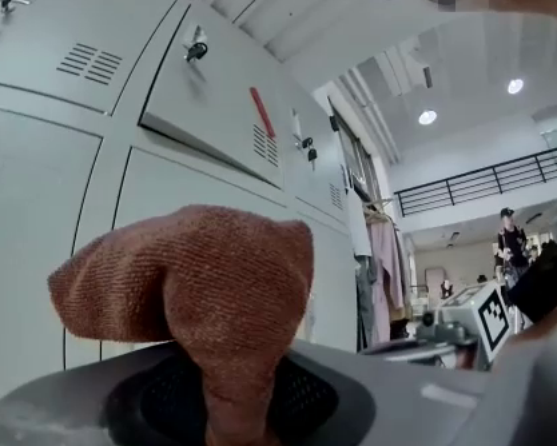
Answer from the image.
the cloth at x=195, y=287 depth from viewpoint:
54 mm
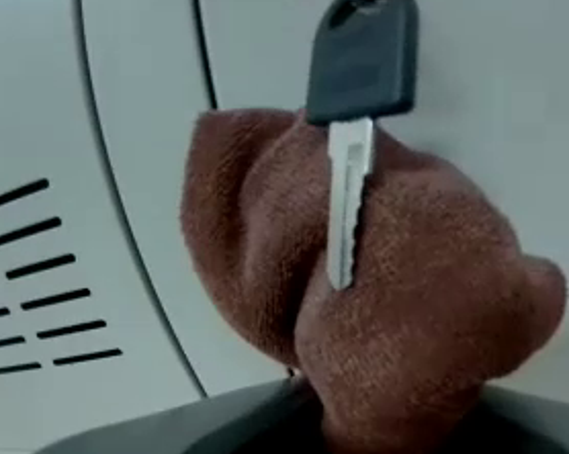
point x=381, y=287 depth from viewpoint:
64 mm
